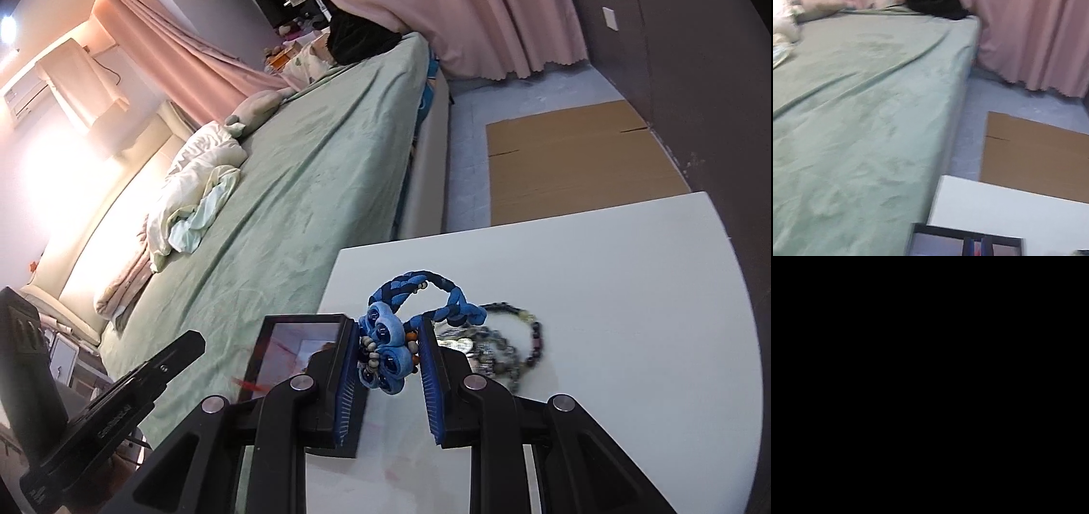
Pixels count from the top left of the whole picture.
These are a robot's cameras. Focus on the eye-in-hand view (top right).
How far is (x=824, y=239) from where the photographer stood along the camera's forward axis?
0.862 feet

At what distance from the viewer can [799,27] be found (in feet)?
4.206

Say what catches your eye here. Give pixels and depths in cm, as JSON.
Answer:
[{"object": "green blanket", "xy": [812, 151], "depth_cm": 39.0}]

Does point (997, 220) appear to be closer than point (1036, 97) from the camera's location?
Yes

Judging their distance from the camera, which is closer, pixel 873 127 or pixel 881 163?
pixel 881 163

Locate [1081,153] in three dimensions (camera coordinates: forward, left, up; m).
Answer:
(1.150, -0.772, -0.108)

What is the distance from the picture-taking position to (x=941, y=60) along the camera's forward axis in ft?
2.489

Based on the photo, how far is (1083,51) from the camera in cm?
135.5

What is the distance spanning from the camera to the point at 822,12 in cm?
139.0

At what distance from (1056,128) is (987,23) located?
0.781 meters

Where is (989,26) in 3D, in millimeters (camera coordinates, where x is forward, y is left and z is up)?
(1511, -344, 665)

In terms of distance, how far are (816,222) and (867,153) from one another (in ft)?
0.460

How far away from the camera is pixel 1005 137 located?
1.214m

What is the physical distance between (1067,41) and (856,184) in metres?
1.536

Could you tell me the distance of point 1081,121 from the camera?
143.0cm

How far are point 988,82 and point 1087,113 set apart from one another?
72.7 cm

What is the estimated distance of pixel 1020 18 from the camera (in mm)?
1399

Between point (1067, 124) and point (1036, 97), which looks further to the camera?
point (1036, 97)
